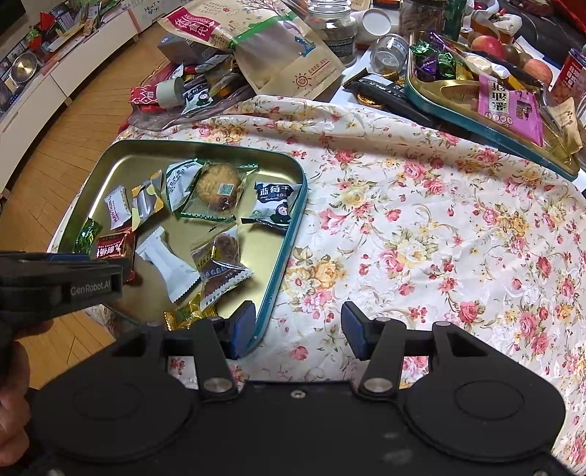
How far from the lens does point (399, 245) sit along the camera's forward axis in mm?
252

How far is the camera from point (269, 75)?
11.21 inches

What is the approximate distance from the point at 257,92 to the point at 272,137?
6.1cm

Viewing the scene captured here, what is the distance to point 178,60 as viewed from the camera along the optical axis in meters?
0.368

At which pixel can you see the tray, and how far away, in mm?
(282, 256), 235 mm

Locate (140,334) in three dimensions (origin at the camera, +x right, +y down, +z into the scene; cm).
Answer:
(-5.2, 3.1, 7.5)

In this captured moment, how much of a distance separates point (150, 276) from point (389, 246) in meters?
0.251

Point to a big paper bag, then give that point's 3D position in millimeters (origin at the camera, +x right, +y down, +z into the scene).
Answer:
[271,48], at (-35, -238, 275)

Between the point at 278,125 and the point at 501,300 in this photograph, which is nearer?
the point at 501,300

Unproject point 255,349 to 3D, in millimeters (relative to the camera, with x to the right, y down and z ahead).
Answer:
(-39, 95, 224)

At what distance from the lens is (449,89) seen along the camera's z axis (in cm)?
25.4

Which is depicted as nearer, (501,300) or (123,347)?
(123,347)

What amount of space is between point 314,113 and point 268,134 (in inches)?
2.78

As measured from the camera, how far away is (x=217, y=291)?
224 mm

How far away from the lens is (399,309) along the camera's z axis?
8.98 inches

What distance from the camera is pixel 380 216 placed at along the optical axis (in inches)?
10.45

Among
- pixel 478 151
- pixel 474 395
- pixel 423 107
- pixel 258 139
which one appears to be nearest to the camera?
pixel 474 395

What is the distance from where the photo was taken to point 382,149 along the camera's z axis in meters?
0.294
